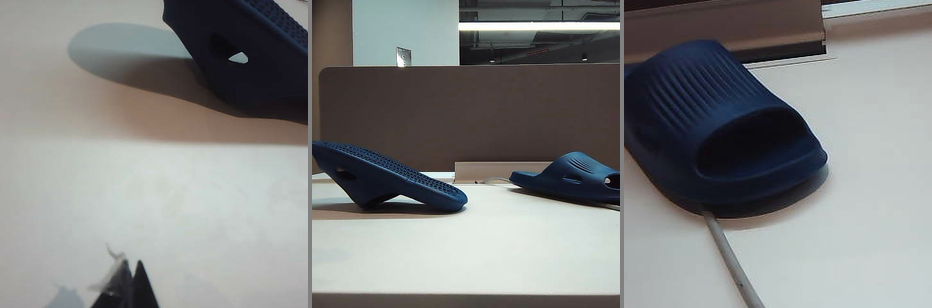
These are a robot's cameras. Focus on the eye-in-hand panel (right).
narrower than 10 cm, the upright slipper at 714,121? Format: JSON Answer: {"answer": false}
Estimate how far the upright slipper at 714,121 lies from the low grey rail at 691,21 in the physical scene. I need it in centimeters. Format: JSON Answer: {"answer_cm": 35.0}
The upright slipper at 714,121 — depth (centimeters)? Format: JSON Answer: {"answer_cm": 30.8}
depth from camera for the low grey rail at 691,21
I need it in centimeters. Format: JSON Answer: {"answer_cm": 58.4}
